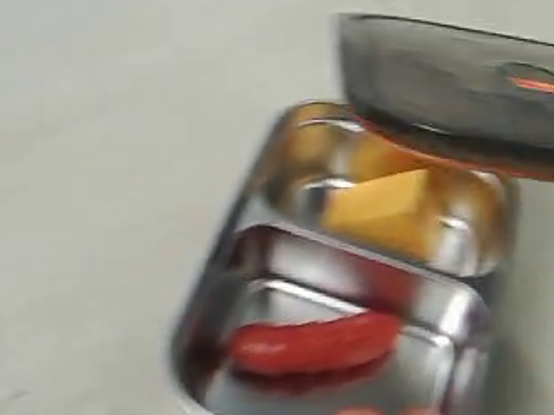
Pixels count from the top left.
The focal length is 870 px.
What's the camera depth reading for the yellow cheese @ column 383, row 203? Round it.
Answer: Approximately 51 cm.
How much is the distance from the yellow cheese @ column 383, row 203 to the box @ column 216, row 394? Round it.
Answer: Best guess: 14 cm.
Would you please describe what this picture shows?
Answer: A slightly blurry view shows a shiny metal tray with two compartments on a pale surface, one holding a yellow block and the other a red sausage-shaped item, with dark gripper parts at the upper right and something reddish at the bottom edge.
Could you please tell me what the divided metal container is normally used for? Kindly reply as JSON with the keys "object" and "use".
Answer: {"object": "divided metal container", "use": "holding different foods or small items in separate compartments"}
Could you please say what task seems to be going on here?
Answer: The gripper seems to be placing food-like items into a divided metal tray, or picking them out of it.
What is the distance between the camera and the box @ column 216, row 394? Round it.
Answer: Roughly 47 cm.
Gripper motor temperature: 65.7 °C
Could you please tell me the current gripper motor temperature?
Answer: It is 65.7 °C.
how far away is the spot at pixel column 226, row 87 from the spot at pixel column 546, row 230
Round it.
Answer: Looks like 24 cm.
